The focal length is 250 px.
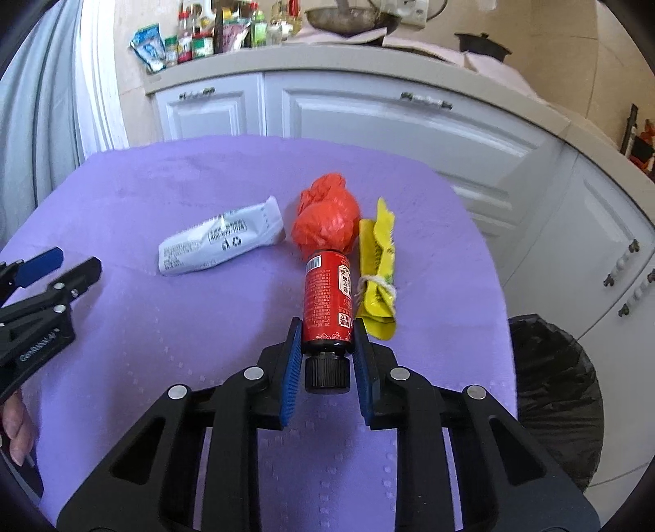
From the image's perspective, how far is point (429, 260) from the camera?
0.187 metres

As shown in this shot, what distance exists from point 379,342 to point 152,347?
0.141 m

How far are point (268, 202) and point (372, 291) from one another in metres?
0.088

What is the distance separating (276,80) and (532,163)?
68.5 centimetres

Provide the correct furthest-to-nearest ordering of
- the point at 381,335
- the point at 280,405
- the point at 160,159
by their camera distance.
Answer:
1. the point at 160,159
2. the point at 381,335
3. the point at 280,405

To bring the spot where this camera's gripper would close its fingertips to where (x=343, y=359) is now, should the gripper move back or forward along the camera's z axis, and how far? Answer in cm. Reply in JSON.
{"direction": "back", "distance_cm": 2.3}

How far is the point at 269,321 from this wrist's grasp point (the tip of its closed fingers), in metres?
0.041

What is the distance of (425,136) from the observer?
20.40 inches

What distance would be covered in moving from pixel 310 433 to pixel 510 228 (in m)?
0.787

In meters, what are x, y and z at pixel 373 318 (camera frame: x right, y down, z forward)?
(0.026, 0.031, 0.141)

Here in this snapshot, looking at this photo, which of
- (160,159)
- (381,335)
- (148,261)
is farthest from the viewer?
(160,159)

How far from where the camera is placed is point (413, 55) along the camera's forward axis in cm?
37.2

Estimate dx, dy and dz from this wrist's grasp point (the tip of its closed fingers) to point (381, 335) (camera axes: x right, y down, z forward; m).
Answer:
(0.029, 0.004, 0.009)

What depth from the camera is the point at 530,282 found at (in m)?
0.553

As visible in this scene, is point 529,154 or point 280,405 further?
point 529,154

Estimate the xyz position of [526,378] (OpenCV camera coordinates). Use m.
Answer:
(0.284, 0.165, 0.251)

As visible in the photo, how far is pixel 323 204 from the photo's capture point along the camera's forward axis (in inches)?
6.53

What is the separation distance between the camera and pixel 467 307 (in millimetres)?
156

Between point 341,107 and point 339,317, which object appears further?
point 341,107

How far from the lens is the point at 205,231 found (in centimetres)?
16.5

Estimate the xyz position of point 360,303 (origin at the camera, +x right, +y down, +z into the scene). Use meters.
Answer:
(0.019, 0.024, 0.148)

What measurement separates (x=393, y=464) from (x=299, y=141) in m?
0.382

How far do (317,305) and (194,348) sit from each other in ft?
0.267

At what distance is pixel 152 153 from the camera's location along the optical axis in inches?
13.38

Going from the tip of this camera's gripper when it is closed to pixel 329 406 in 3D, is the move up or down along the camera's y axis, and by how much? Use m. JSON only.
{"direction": "down", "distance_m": 0.036}

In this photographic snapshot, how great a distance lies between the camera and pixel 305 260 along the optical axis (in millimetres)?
172

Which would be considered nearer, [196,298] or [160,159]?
[196,298]
